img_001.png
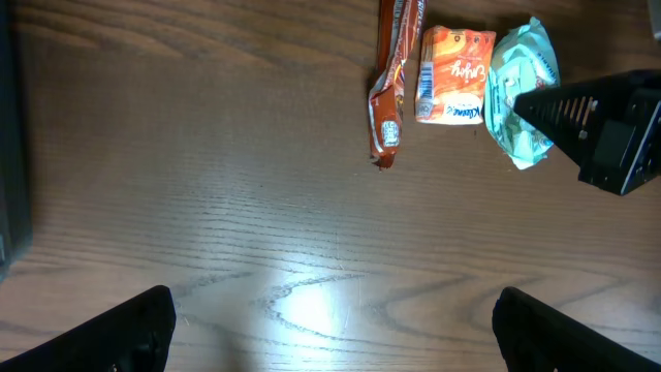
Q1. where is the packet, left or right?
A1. right

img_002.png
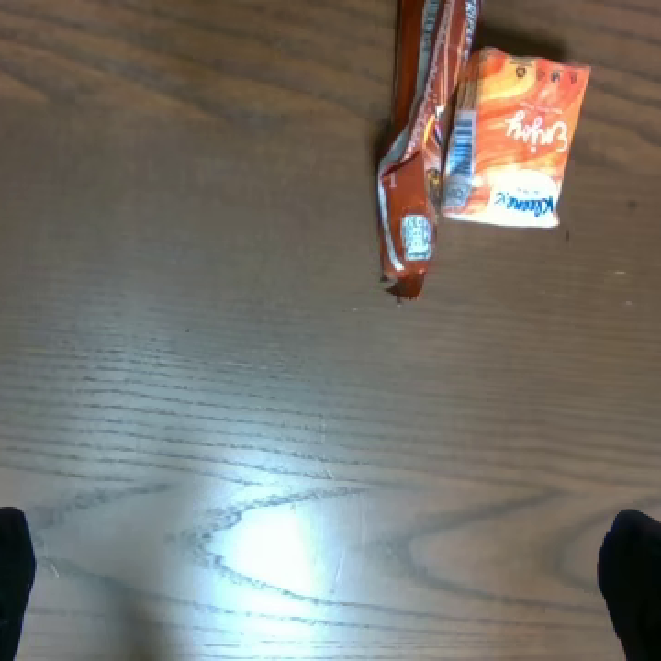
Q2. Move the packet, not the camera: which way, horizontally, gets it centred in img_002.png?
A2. left

